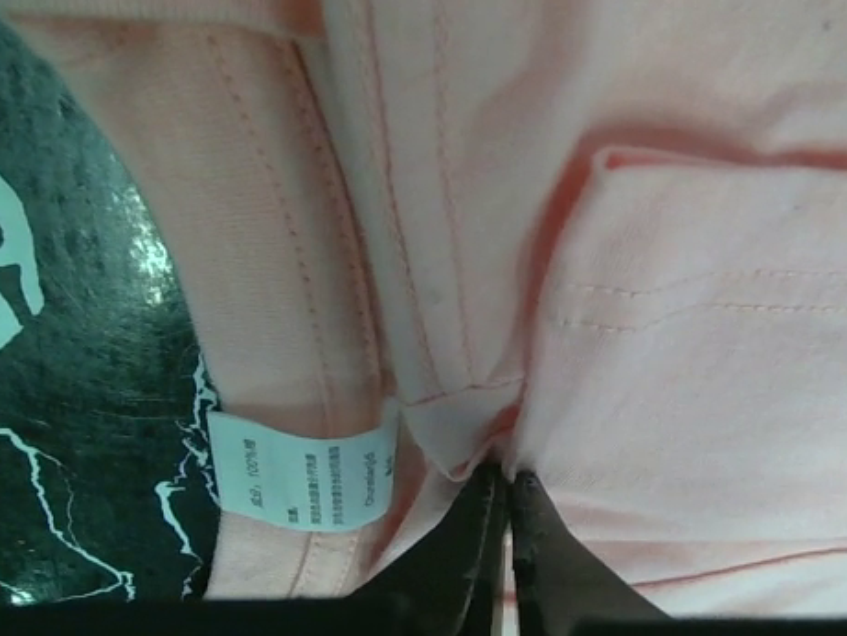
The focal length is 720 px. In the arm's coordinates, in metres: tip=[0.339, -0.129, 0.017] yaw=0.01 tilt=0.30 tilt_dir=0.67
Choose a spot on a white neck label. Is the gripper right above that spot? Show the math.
White neck label: at (305, 473)
Where the gripper would land: (509, 489)
Gap right in the picture ≈ -0.038 m
Gap up in the picture ≈ 0.016 m
Picture right, in the arm's axes = (cos(yaw), sin(yaw)) = (cos(0.01), sin(0.01)) = (1.000, 0.010)
Picture up, in the arm's axes = (-sin(yaw), cos(yaw)) = (-0.010, 1.000)
Move = gap right * picture right + gap up * picture up = -0.038 * (1.000, 0.010) + 0.016 * (-0.010, 1.000) = (-0.038, 0.016) m
New position = tip + move = (0.339, -0.129) + (-0.038, 0.016) = (0.301, -0.113) m
Distance to move = sqrt((-0.038)^2 + 0.016^2) = 0.041 m
Lined up (within 0.02 m)? 0.041 >= 0.02, so no
